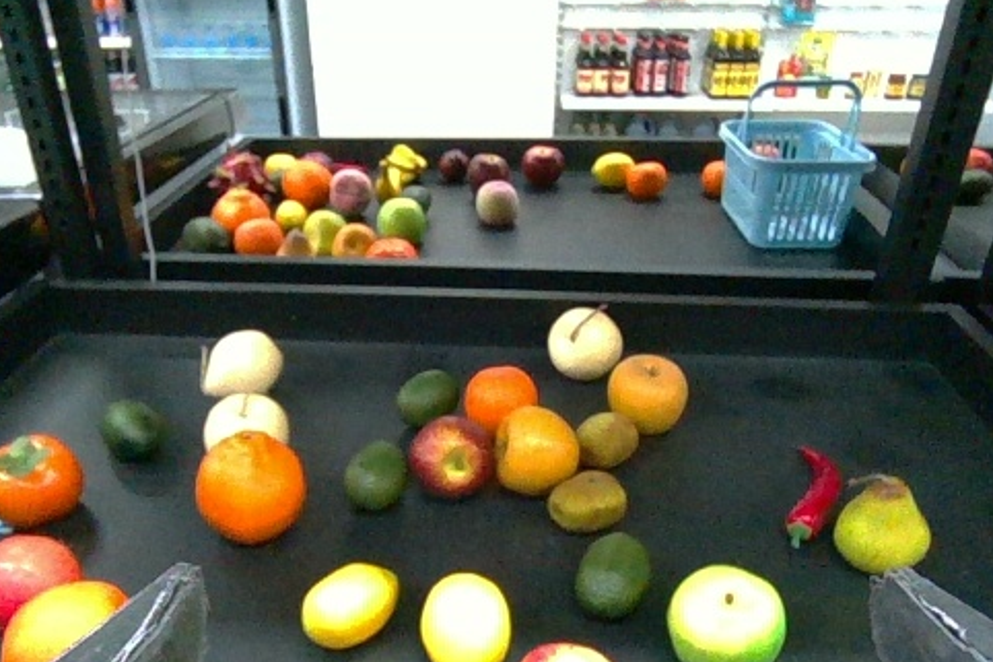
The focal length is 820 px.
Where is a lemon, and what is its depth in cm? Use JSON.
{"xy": [349, 605], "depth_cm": 62.3}
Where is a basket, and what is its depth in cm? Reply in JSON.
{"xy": [792, 168], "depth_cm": 132.8}
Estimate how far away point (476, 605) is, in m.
0.602
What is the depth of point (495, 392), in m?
0.858
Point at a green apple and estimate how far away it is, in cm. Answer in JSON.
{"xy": [724, 611], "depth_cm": 58.7}
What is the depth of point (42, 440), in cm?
76.8
